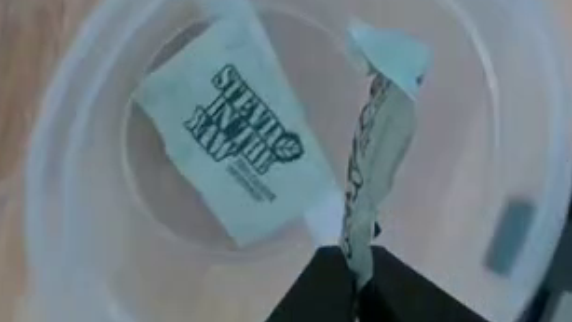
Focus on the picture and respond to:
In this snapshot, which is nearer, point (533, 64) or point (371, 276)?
point (371, 276)

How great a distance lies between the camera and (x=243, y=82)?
14.2 cm

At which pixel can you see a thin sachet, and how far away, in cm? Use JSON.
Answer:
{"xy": [375, 136], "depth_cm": 9.9}

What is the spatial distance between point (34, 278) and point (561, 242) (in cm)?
15.5

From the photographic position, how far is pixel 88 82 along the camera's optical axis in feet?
0.438

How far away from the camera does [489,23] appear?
0.165 m

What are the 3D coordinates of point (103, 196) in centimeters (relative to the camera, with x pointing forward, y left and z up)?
(14.3, 4.3, -0.8)

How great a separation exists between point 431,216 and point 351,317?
0.104 metres

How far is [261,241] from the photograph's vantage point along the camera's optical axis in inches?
6.26

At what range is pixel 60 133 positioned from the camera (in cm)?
13.4

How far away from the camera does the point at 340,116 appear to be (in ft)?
0.519

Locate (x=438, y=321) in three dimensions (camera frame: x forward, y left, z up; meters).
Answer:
(0.075, -0.019, -0.020)

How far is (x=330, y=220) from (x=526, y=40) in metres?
0.076

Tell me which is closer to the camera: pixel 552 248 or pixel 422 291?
pixel 422 291

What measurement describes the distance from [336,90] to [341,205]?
0.030m

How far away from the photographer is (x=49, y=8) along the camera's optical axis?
12.7 cm

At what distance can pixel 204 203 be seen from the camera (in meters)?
0.152

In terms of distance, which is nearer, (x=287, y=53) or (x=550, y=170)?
(x=287, y=53)
